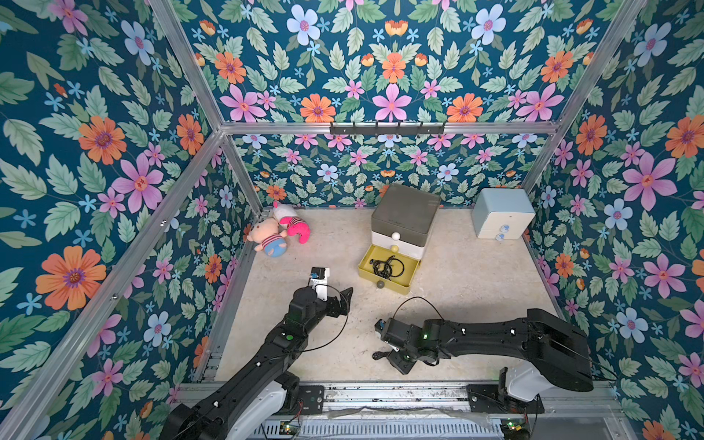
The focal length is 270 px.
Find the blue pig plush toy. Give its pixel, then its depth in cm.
(265, 231), 105.3 cm
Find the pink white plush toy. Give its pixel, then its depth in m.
(288, 217), 1.067 m
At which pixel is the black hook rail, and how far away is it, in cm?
(355, 130), 93.6 cm
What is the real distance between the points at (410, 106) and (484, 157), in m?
0.382
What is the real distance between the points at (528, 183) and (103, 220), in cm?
135.9
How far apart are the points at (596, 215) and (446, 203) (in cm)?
55.7
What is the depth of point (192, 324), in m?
0.846
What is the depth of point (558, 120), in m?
0.931
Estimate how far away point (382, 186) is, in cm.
117.1
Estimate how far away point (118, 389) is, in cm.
60.1
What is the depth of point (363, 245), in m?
1.101
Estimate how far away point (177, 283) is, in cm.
78.4
